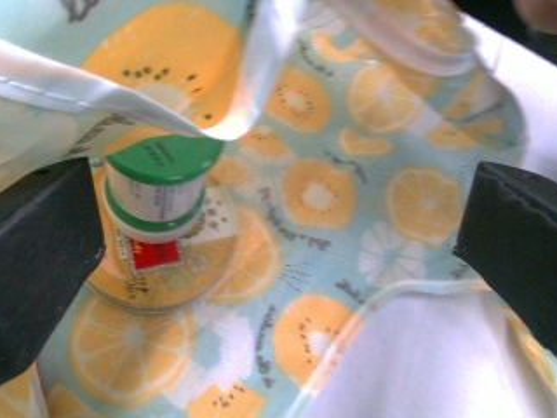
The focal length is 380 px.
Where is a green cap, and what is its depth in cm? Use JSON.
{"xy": [162, 161], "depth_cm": 12.0}
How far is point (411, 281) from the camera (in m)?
0.204
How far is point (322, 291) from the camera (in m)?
0.188
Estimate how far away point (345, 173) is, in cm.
22.0
